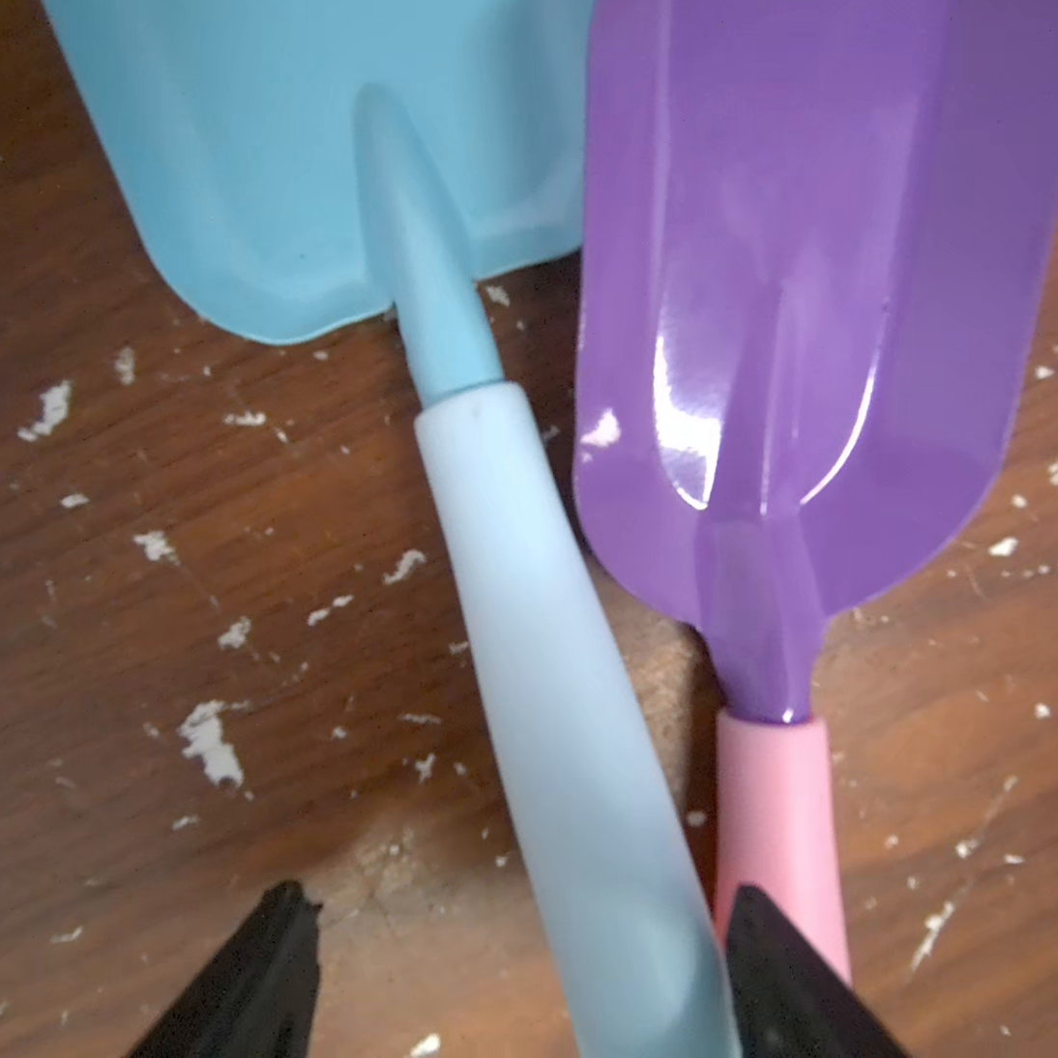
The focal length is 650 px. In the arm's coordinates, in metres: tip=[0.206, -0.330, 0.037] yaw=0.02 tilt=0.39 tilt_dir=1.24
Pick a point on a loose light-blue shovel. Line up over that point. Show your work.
Loose light-blue shovel: pixel (326, 100)
Going straight down, the gripper lands at: (494, 796)
Offset right in the picture: about -0.025 m
Offset up in the picture: about 0.108 m
Picture right, in the arm's axes = (cos(yaw), sin(yaw)) = (cos(0.02), sin(0.02)) = (1.000, 0.020)
Picture up, in the arm's axes = (-sin(yaw), cos(yaw)) = (-0.020, 1.000)
Move = offset right * picture right + offset up * picture up = -0.025 * (1.000, 0.020) + 0.108 * (-0.020, 1.000) = (-0.027, 0.107) m
New position = tip + move = (0.206, -0.330) + (-0.027, 0.107) = (0.179, -0.223) m
Distance to move = sqrt((-0.027)^2 + 0.107^2) = 0.110 m
Lined up already (within 0.02 m)? 0.110 >= 0.02, so no
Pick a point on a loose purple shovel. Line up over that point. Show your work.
Loose purple shovel: pixel (818, 249)
Going straight down, the gripper lands at: (494, 796)
Offset right in the picture: about 0.051 m
Offset up in the picture: about 0.087 m
Picture right, in the arm's axes = (cos(yaw), sin(yaw)) = (cos(0.02), sin(0.02)) = (1.000, 0.020)
Picture up, in the arm's axes = (-sin(yaw), cos(yaw)) = (-0.020, 1.000)
Move = offset right * picture right + offset up * picture up = 0.051 * (1.000, 0.020) + 0.087 * (-0.020, 1.000) = (0.049, 0.088) m
New position = tip + move = (0.206, -0.330) + (0.049, 0.088) = (0.255, -0.242) m
Distance to move = sqrt(0.049^2 + 0.088^2) = 0.101 m
Lined up already (within 0.02 m)? 0.101 >= 0.02, so no
